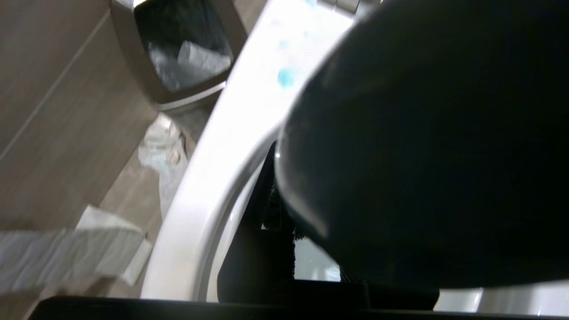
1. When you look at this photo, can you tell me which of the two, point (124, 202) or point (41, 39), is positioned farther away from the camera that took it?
Point (124, 202) is farther.
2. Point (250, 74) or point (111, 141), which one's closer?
That's point (250, 74).
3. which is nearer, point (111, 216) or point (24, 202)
Should be point (24, 202).
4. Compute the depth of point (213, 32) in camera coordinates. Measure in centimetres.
Depth: 52.3 cm.
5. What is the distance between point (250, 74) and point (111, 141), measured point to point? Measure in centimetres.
That's roughly 49.1 cm.
